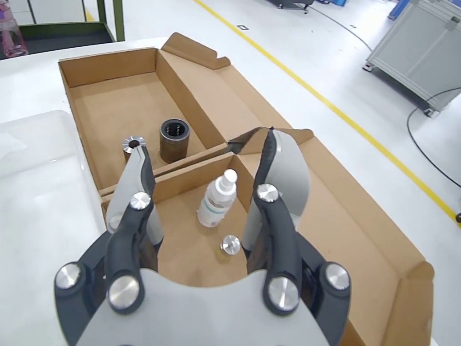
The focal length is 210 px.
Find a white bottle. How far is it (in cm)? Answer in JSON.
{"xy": [214, 200], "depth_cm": 27.5}
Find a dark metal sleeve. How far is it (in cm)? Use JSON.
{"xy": [174, 137], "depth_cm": 35.3}
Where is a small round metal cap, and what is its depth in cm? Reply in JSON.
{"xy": [231, 245], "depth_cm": 28.5}
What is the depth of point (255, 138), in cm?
36.3
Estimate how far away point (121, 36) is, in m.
0.723
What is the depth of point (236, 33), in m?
2.251
